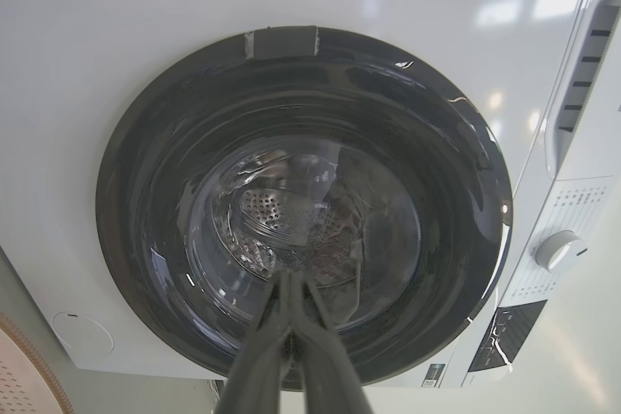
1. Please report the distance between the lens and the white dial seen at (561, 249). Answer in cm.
34.9
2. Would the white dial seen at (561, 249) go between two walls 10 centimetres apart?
yes
